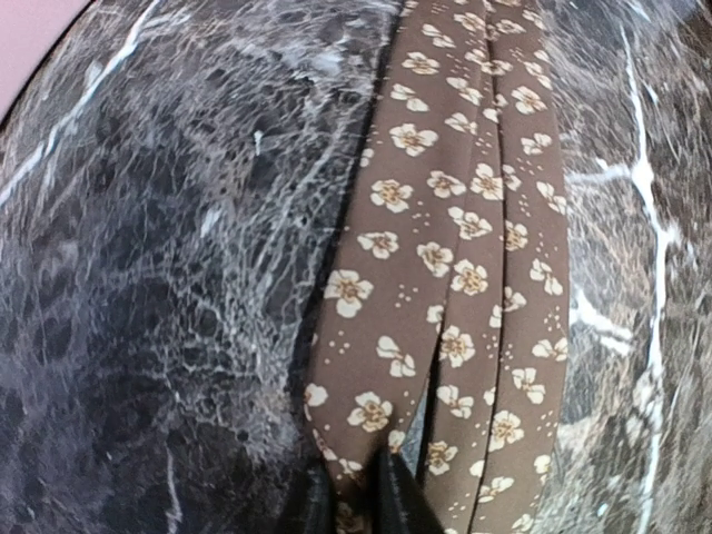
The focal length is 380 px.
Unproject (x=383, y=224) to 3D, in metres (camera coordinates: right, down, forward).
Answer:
(0.010, -0.012, 0.106)

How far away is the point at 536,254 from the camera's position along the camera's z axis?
0.350 ft

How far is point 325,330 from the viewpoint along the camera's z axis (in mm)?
100

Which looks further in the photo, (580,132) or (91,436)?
(580,132)

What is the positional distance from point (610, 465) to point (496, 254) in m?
0.087

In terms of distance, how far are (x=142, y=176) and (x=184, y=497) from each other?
10.0 centimetres

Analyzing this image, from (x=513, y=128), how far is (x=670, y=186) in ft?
0.276

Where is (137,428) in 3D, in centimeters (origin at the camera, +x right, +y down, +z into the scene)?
(-6.2, 4.7, 9.4)

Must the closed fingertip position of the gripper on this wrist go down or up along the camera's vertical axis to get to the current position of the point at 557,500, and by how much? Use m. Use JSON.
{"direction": "down", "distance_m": 0.022}

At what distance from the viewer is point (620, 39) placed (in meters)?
0.137

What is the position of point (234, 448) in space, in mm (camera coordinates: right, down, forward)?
(-31, 50, 95)

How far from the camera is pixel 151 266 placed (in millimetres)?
104

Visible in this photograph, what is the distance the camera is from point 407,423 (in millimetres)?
95

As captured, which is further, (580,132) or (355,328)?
(580,132)

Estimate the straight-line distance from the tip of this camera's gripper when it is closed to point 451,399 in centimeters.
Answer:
3.2

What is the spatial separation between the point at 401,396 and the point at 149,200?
94 millimetres

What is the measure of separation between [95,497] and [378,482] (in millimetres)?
91

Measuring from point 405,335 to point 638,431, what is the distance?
0.098 metres

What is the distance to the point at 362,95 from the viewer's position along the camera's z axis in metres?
0.118

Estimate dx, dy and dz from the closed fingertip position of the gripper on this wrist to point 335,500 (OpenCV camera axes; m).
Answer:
(-0.005, 0.007, -0.005)

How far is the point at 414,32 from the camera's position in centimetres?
12.1

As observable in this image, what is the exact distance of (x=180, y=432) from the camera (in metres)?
0.095

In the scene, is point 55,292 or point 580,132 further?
point 580,132

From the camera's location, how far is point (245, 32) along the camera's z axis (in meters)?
0.122

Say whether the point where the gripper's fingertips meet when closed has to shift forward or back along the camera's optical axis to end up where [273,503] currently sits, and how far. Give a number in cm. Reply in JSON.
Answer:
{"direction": "back", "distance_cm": 2.6}
